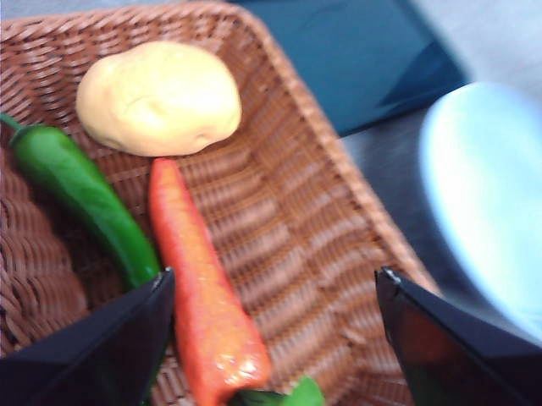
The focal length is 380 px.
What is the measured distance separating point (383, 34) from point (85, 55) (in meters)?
0.296

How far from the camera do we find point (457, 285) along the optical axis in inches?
11.81

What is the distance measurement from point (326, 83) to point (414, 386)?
0.324m

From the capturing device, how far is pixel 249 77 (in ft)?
0.863

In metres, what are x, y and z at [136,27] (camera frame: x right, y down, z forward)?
(-0.086, -0.108, 0.237)

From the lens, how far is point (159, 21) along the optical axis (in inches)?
9.50

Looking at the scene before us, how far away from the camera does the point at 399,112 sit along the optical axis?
36.1cm

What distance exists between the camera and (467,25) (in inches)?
18.44

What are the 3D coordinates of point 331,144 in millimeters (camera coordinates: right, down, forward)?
(34, -37, 240)

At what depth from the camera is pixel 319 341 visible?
0.272 ft

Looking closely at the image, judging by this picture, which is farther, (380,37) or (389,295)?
(380,37)

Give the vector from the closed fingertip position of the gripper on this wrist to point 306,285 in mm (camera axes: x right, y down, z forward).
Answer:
(18, 24, 129)

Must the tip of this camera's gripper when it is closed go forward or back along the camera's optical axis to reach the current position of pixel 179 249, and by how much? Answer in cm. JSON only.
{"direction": "forward", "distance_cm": 8.4}

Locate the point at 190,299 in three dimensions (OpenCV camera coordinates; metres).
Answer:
(-0.045, 0.049, 0.198)

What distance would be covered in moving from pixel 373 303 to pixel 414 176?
0.476 feet

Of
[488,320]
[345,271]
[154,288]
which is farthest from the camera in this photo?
[488,320]

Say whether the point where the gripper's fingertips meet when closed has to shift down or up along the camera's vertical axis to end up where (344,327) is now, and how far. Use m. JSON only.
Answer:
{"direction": "down", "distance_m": 0.050}

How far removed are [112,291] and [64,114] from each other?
11.7 centimetres

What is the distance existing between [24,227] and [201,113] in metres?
0.105

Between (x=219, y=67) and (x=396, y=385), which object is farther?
(x=219, y=67)

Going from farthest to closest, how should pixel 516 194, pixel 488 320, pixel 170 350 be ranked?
pixel 516 194, pixel 488 320, pixel 170 350

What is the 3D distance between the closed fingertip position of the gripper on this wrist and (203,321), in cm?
8.4

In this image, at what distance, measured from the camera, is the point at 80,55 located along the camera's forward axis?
233 mm

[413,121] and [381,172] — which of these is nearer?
[381,172]

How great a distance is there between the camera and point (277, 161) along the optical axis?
0.262 m

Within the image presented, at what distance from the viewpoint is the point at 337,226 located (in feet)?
0.792

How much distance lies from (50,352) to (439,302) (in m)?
0.077
